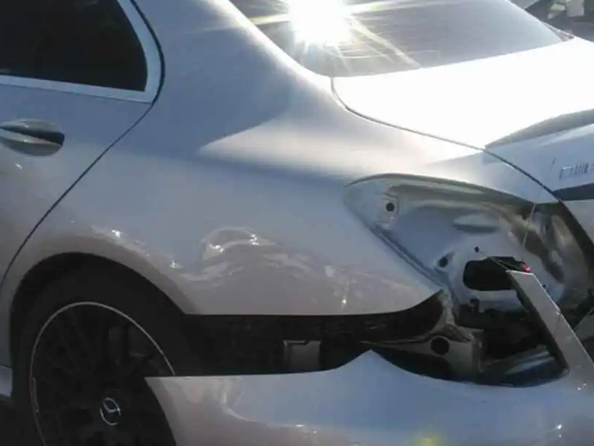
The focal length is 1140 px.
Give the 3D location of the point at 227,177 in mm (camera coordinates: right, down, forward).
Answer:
(-159, -103, 2576)

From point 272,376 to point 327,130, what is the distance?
1.85ft

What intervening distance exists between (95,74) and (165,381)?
931mm

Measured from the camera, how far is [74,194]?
284 centimetres

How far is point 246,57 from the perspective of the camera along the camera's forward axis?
2799 millimetres

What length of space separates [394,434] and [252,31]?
1.15 metres

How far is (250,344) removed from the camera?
2.51 m

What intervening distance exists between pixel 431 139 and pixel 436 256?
0.27m

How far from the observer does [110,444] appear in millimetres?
2945

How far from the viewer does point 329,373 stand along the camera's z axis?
2334mm

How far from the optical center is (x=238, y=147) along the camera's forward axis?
2.61 meters

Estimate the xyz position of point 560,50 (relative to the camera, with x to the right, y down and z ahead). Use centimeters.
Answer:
(75, -49, 334)

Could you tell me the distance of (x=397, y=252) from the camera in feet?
7.68

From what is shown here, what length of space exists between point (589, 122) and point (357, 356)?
0.78m

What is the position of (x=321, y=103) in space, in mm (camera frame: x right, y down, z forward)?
(55, -272, 2632)

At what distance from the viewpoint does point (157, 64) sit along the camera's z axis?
9.47 ft

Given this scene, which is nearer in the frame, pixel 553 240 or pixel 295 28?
pixel 553 240

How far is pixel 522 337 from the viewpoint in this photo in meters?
2.41

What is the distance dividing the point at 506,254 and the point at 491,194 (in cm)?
13
